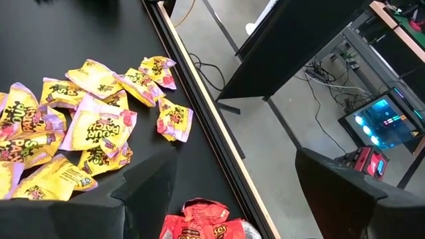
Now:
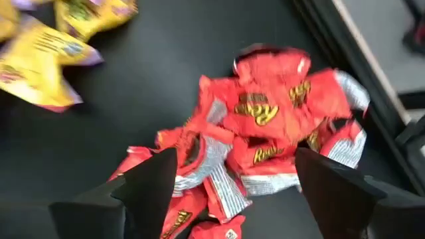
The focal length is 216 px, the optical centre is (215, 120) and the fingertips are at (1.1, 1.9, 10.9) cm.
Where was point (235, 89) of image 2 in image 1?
[180, 224]
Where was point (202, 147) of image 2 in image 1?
out of view
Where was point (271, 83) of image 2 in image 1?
[203, 224]
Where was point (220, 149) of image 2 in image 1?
out of view
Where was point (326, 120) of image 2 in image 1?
out of view
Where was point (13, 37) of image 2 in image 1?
[44, 165]
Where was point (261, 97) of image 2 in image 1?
[196, 233]
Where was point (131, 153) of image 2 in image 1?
out of view
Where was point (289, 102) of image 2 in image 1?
[213, 238]
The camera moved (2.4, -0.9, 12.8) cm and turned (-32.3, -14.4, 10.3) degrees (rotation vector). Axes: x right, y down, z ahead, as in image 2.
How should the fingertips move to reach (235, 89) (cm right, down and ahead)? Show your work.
In image 1: (180, 224)
Lens distortion: small
Without the rotation = (180, 224) rotated by (32.3, 14.4, -10.3) degrees = (243, 94)
Disparity in x = 243 − 235 = 8 px, too small to triangulate
Depth by eye ≈ 18.2 cm
Right of the camera = (x − centre x) × depth ÷ focal length = (235 − 215) × 18.2 ÷ 216 = 1.7 cm
Down from the camera = (y − centre y) × depth ÷ focal length = (89 − 120) × 18.2 ÷ 216 = -2.6 cm
Offset = (right, down, depth) − fingertips = (1.7, -2.6, 18.2) − (1.1, 1.9, 10.9) = (0.6, -4.5, 7.3) cm
If I closed now, would that point be between the fingertips? no
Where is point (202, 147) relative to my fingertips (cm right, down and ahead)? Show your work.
In image 1: out of view, so can't triangulate
Depth by eye ≈ 14.8 cm
Right of the camera = (x − centre x) × depth ÷ focal length = (202 − 215) × 14.8 ÷ 216 = -0.9 cm
Down from the camera = (y − centre y) × depth ÷ focal length = (147 − 120) × 14.8 ÷ 216 = 1.9 cm
Offset = (right, down, depth) − fingertips = (-0.9, 1.9, 14.8) − (1.1, 1.9, 10.9) = (-2.0, 0.0, 3.9) cm
If I closed now, would that point be between the fingertips? no
